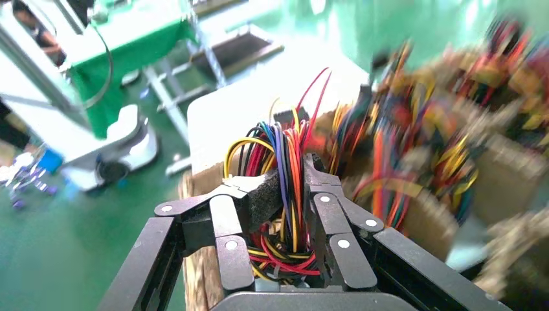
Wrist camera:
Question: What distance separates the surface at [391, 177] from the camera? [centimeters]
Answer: 23 cm

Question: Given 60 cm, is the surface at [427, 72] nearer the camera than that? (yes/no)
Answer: yes

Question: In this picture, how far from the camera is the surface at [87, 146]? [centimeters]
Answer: 162 cm

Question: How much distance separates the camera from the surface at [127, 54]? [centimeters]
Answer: 130 cm

